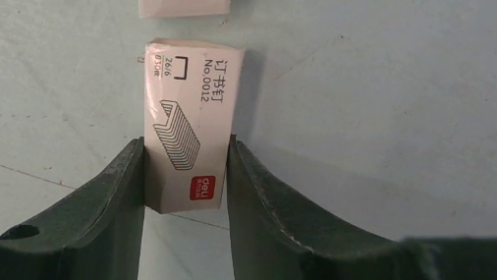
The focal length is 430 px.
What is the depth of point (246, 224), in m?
0.094
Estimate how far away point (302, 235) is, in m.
0.071
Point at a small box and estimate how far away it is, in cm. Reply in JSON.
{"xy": [193, 68], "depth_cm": 12.5}
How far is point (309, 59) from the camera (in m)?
0.147
